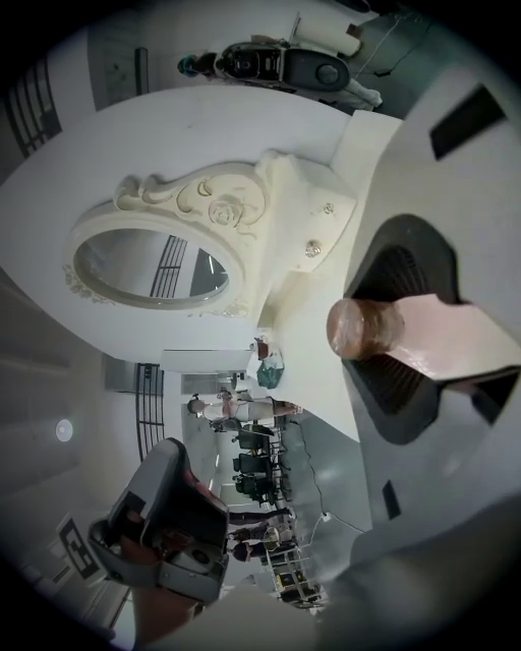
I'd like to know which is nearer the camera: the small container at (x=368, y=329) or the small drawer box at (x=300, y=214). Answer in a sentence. That would be the small container.
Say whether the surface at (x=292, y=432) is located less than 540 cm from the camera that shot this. Yes.
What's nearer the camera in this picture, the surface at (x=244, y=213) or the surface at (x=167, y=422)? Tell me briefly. The surface at (x=244, y=213), by the look of it.
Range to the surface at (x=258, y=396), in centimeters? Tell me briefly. 174.6 cm or so.
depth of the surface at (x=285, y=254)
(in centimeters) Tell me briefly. Roughly 24.3 cm.
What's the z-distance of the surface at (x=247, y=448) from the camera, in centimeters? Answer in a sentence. It's 270.2 cm away.
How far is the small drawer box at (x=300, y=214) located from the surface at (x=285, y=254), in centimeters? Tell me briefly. Estimated: 7.4 cm.
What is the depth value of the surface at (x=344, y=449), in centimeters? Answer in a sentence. That's 103.0 cm.
